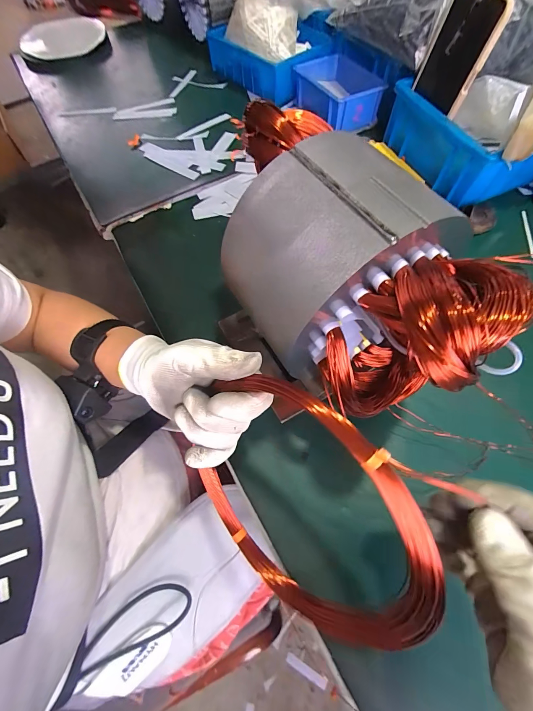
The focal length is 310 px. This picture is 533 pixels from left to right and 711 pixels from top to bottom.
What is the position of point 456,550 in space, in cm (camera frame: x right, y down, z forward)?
(12.7, 13.1, 20.7)

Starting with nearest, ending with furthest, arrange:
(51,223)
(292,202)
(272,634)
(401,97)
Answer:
(292,202) → (401,97) → (272,634) → (51,223)

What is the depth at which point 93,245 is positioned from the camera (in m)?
1.719

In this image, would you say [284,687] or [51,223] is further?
[51,223]

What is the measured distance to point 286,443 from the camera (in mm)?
312

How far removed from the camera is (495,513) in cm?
16.5

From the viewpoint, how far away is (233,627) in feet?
1.242

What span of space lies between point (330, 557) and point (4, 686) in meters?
0.218

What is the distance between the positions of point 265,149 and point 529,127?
31.8cm

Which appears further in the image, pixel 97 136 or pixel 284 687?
pixel 284 687

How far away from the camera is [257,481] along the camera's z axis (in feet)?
0.975

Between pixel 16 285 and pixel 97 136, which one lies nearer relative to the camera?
pixel 16 285

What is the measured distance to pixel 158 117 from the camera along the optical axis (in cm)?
58.3

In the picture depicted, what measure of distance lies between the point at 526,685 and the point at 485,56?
0.574 metres

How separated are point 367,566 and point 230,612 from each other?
8.13 inches

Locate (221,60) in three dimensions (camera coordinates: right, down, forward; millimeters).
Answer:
(-88, -577, 603)

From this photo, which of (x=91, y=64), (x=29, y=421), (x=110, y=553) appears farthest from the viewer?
(x=91, y=64)

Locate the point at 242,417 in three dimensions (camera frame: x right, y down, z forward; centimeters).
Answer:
(-1.6, 4.2, 21.0)

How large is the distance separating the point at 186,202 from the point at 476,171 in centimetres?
39.8

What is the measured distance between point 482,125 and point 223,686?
129.9 centimetres

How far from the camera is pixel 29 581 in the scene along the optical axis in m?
0.182

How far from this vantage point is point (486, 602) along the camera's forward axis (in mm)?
186

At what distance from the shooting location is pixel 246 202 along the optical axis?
208 mm
